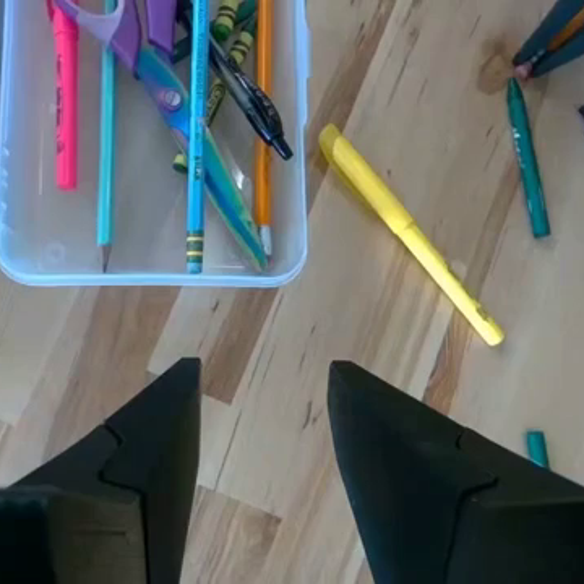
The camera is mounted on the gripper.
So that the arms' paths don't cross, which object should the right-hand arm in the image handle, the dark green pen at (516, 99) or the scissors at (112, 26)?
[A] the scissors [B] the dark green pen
B
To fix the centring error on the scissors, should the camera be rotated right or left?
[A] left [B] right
A
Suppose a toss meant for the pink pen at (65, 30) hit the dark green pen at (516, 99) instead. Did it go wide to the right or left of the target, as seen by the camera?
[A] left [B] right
B
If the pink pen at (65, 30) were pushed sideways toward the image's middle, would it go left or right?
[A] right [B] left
A
